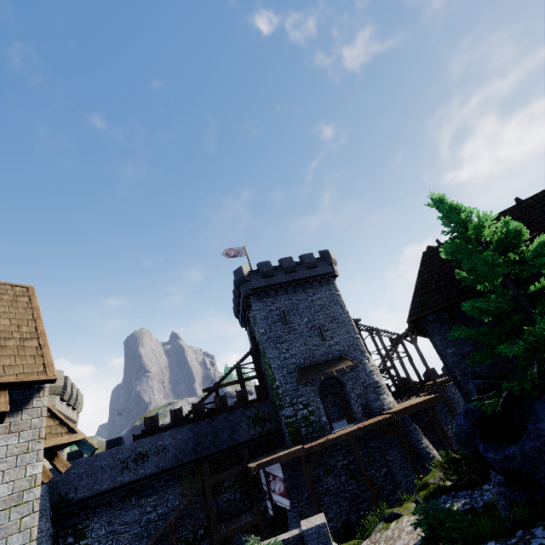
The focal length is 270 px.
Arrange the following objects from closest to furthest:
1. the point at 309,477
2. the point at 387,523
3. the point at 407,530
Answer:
the point at 407,530 → the point at 387,523 → the point at 309,477

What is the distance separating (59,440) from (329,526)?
21.4 metres

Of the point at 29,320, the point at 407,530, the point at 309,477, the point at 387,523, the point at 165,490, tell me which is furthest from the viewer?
the point at 165,490

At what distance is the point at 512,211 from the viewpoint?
1249 cm

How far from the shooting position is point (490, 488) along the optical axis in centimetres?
1226

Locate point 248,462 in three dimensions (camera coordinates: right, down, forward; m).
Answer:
(-1.80, 14.08, 20.16)

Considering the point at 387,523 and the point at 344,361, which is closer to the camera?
the point at 387,523

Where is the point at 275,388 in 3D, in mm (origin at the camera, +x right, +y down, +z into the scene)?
(266, 10391, 24359)

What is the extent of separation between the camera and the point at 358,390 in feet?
82.0

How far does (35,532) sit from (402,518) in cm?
1604

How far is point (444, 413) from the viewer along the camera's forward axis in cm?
2745

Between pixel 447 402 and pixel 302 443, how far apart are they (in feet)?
53.5

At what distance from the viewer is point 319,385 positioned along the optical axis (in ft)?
83.8

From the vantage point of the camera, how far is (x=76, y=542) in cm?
1877

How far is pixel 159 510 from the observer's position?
20.5 meters

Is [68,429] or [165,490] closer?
[68,429]

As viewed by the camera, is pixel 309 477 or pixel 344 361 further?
pixel 344 361

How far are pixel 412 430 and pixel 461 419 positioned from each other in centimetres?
1818

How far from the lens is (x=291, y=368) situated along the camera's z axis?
82.7 feet

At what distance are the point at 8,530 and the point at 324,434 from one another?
22430 mm

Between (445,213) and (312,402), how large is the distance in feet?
64.3

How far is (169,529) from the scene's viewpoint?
1762cm

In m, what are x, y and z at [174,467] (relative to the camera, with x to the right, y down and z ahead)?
(-7.72, 15.48, 21.58)
